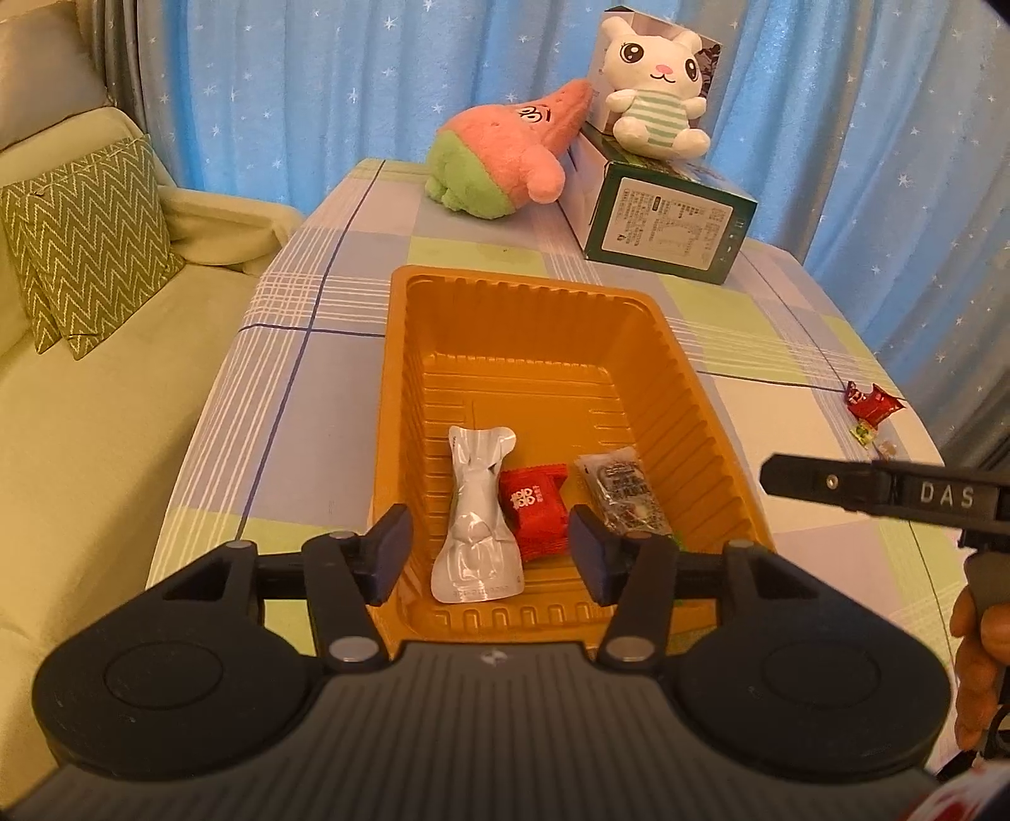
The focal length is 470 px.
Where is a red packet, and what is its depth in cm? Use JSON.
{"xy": [531, 491], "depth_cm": 27.1}
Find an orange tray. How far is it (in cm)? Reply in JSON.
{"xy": [584, 369], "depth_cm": 39.5}
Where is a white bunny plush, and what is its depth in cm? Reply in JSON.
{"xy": [654, 75], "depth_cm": 41.1}
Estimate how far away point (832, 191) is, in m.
0.677
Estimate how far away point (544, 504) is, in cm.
26.4
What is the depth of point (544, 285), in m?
0.356
